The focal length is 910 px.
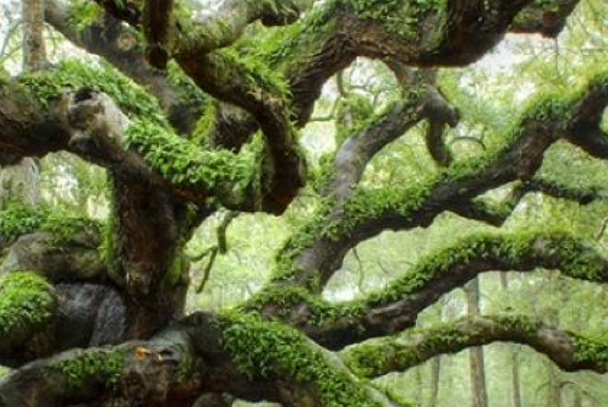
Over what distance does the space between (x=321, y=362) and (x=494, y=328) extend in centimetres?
237

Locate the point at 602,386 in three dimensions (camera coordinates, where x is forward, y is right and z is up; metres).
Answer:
(22.99, 7.53, -4.62)

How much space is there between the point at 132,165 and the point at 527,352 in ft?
67.1

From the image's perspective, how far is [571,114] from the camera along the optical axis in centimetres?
1062

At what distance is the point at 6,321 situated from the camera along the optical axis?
28.2ft

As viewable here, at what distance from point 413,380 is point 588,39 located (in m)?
13.9

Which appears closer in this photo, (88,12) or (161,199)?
(88,12)

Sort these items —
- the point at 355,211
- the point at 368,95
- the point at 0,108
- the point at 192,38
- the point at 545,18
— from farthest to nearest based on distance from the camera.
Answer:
the point at 368,95
the point at 355,211
the point at 545,18
the point at 0,108
the point at 192,38

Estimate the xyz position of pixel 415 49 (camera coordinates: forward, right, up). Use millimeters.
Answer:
(8155, 979, 1353)

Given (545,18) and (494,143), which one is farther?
(494,143)

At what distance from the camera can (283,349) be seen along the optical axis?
352 inches

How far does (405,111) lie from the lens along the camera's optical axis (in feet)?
39.3

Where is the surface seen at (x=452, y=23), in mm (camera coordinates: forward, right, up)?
(6934, 1111, 1342)

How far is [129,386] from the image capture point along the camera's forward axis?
28.4 ft

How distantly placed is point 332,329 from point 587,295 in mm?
5256

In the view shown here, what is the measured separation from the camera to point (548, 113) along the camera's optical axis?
10.7 m

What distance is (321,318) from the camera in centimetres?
1045

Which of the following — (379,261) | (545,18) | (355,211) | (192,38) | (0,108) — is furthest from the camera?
(379,261)

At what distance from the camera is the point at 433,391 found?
24.3 m

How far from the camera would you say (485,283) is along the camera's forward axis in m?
31.3

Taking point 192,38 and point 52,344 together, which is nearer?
point 192,38

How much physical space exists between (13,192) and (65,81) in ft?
12.4

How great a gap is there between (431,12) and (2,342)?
5.13 meters
